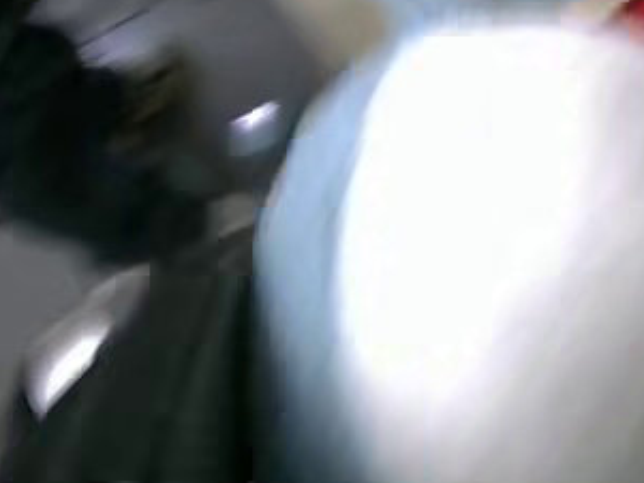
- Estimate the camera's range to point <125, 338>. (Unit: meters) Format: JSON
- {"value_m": 0.08}
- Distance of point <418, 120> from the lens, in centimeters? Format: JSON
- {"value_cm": 8}
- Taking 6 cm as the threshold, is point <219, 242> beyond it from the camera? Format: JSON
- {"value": true}
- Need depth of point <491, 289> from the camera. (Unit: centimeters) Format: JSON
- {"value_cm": 7}
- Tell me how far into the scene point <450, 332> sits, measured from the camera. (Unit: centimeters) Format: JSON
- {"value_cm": 7}
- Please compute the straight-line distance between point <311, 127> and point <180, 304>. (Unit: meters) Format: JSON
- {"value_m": 0.02}
